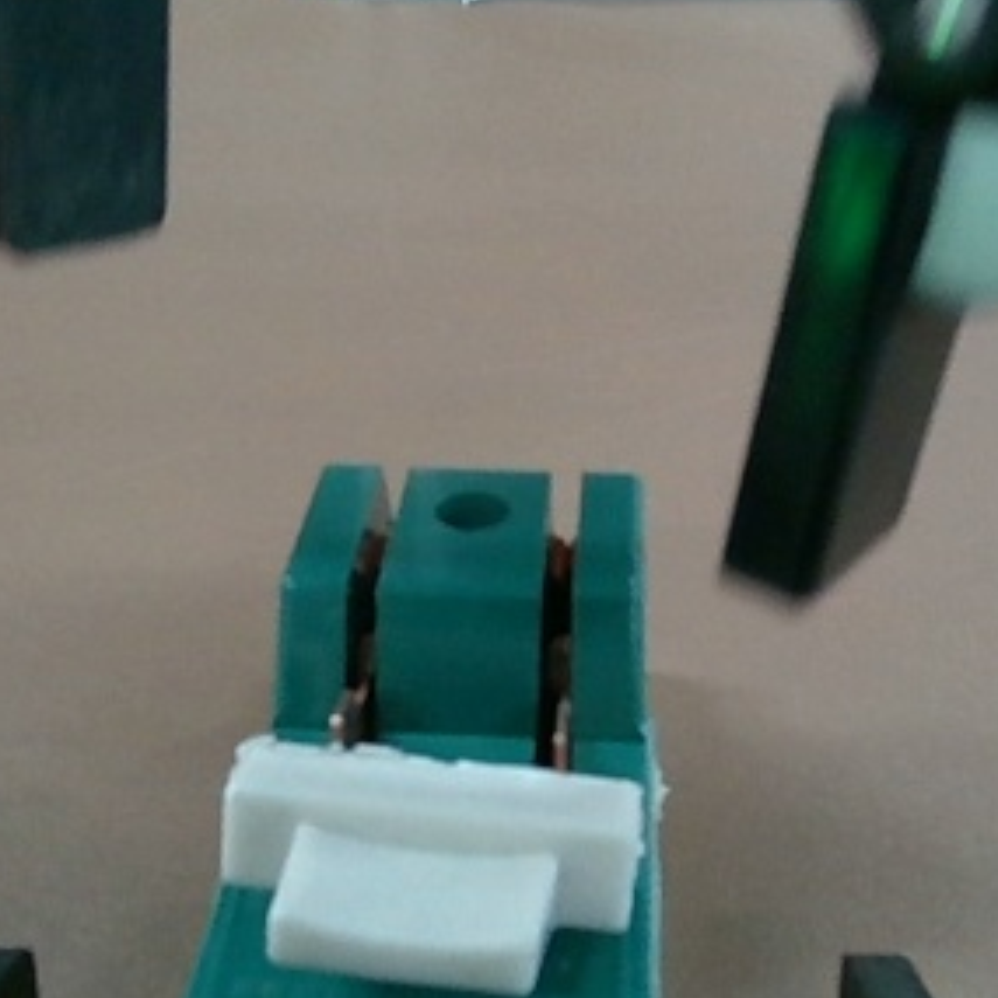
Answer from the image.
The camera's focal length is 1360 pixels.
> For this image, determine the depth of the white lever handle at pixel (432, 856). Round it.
5 in
